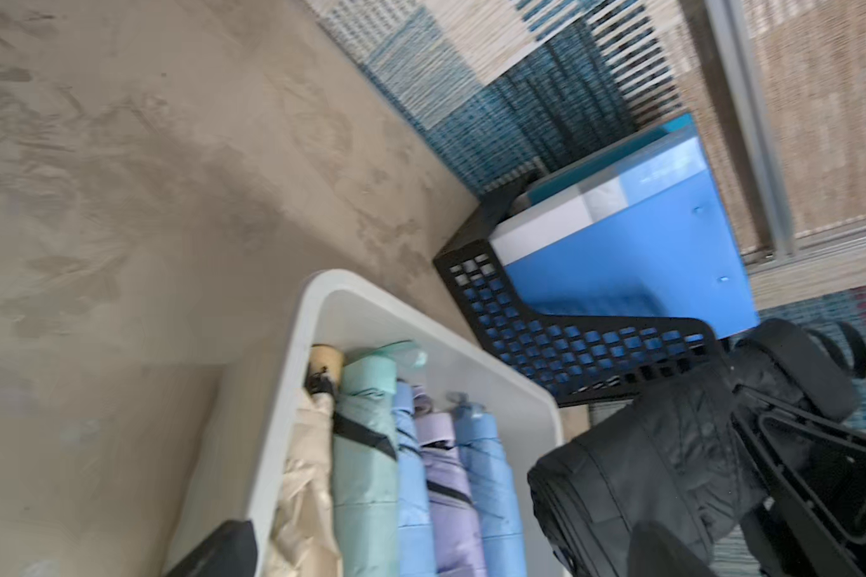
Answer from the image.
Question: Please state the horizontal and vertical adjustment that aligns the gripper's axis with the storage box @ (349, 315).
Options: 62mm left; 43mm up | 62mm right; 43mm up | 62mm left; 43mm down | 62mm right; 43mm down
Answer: 62mm left; 43mm down

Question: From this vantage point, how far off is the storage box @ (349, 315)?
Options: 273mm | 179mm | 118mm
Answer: 273mm

